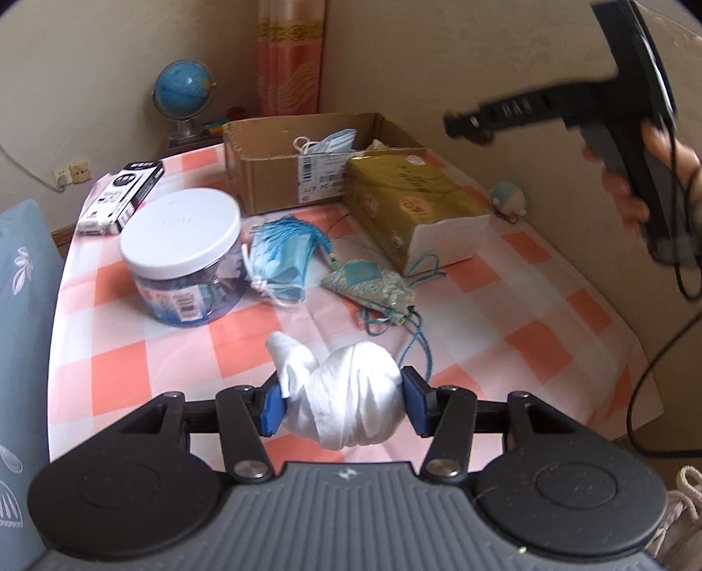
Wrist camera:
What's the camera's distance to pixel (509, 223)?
39.0 centimeters
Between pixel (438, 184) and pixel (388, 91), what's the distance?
41.7 centimeters
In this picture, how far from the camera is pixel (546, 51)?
27.0 centimeters
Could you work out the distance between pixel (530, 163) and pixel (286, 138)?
34.0 centimeters
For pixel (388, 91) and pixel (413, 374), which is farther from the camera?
Pixel (388, 91)
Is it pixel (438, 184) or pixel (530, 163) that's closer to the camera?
Pixel (438, 184)
